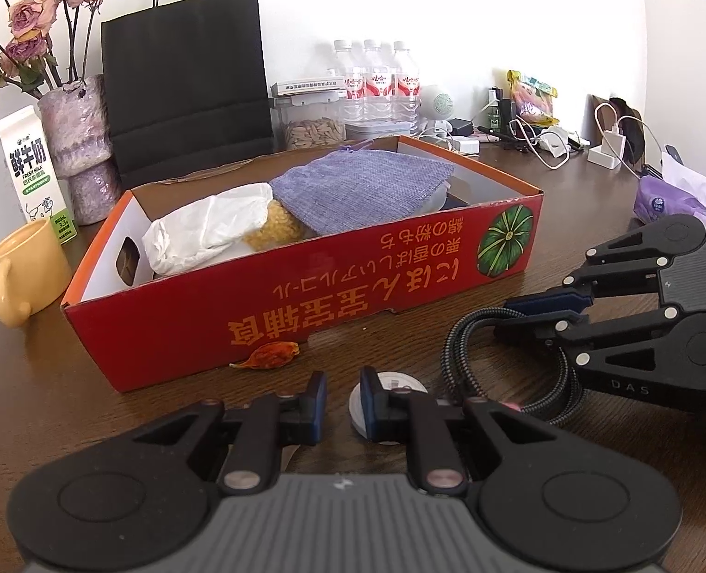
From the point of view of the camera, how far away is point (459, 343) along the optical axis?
0.597 feet

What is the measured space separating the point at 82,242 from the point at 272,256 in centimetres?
41.6

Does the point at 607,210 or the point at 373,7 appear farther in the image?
the point at 373,7

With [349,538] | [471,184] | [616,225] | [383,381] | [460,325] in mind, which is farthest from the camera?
[616,225]

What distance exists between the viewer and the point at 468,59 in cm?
64.9

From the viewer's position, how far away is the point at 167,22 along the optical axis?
341 mm

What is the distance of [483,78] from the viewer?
690 mm

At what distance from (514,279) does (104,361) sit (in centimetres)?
29.4

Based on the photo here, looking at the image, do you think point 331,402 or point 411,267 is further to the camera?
point 411,267

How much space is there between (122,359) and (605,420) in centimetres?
27.9

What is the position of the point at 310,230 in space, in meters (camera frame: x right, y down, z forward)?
(-0.035, -0.045, 0.276)

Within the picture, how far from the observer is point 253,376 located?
189mm

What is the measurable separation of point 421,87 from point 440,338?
24.84 inches

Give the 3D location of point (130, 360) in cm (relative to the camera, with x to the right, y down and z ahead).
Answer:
(-12.6, 4.1, 16.4)

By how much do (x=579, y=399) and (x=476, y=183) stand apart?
21.3 cm

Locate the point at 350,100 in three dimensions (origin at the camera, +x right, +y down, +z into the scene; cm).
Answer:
(-0.2, -34.4, 57.2)

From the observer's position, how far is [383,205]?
0.730ft

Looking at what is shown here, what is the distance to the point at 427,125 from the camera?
0.667 meters

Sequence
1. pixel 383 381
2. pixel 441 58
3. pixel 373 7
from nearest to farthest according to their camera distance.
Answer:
pixel 383 381 < pixel 373 7 < pixel 441 58

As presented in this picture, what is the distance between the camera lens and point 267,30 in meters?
0.485

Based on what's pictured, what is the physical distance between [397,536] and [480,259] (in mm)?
215

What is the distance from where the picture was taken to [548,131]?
0.614 m

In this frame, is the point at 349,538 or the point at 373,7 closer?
the point at 349,538
